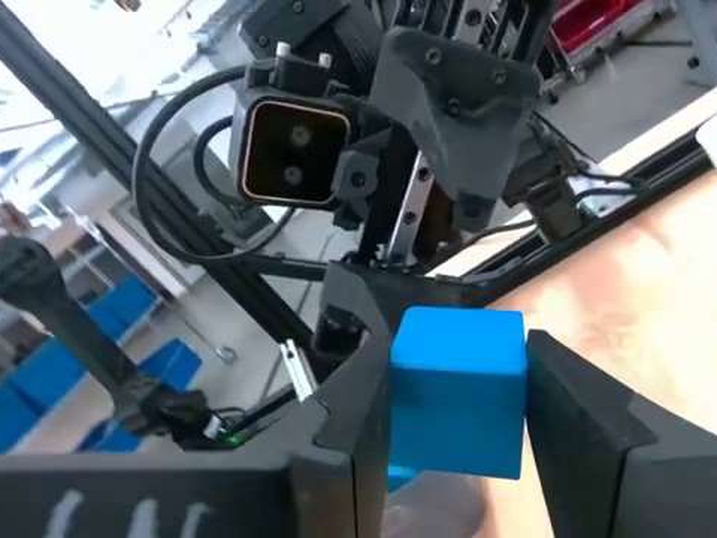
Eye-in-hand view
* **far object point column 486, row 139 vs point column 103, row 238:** point column 103, row 238
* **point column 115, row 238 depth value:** 411.1 centimeters
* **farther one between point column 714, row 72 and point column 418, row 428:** point column 714, row 72
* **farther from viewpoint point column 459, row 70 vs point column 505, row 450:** point column 459, row 70
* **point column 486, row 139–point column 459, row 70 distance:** 3.1 centimeters
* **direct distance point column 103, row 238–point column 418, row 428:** 443.1 centimeters
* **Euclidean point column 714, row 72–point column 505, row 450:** 293.7 centimeters
